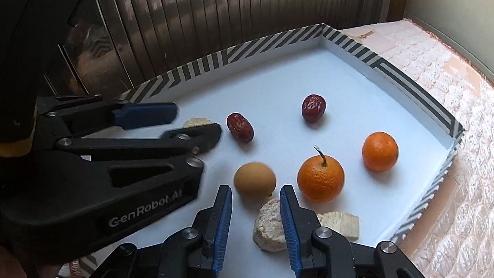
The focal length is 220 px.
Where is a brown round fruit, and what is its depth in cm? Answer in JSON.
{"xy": [255, 182], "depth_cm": 12.2}
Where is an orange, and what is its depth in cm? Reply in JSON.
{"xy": [320, 177], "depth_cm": 12.6}
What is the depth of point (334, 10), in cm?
44.5
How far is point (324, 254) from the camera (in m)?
0.069
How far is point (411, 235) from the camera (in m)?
0.119
